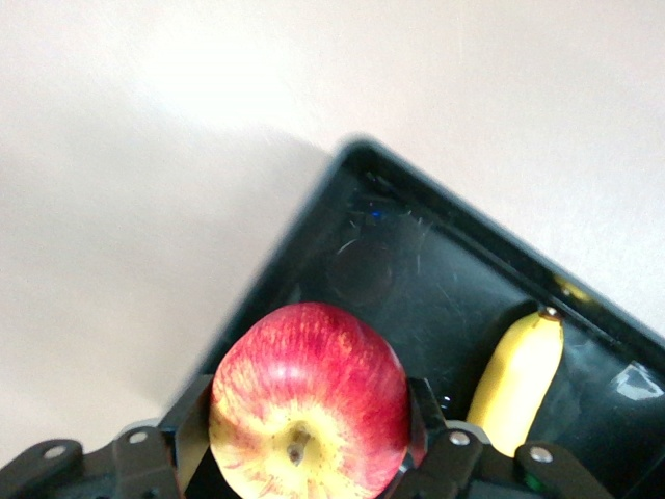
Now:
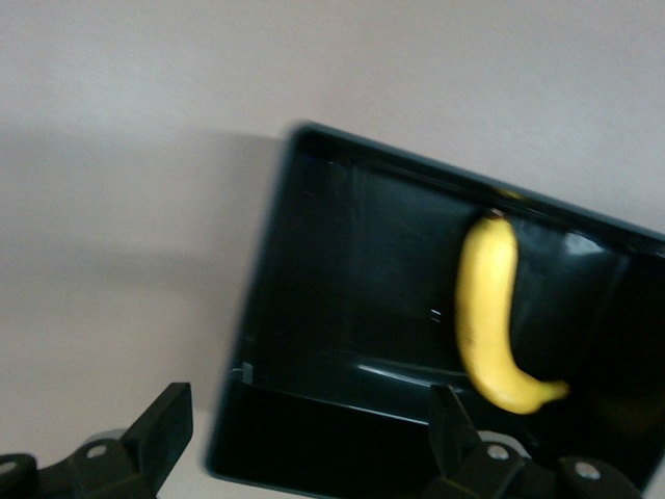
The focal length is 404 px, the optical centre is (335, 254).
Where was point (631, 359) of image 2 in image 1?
out of view
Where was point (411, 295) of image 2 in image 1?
[425, 370]
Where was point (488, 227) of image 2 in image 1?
[538, 325]
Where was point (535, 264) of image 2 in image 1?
[578, 387]
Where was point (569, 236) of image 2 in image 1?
[630, 369]
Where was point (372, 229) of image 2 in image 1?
[405, 283]
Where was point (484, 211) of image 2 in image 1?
[538, 308]
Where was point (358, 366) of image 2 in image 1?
hidden
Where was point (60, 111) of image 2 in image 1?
[143, 67]
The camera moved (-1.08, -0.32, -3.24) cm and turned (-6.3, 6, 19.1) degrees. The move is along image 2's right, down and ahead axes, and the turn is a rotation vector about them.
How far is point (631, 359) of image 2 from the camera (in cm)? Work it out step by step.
Same point in image 1: out of view, so can't triangulate
Depth by eye ≈ 33.5 cm
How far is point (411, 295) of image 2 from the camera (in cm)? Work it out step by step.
Same point in image 1: (425, 370)
Lens distortion: small
Corrected for the turn = (425, 370) rotated by (6.3, -6, -19.1) degrees = (405, 295)
Disparity in x = 405 - 411 = -6 px, too small to triangulate
Depth by eye ≈ 35.3 cm
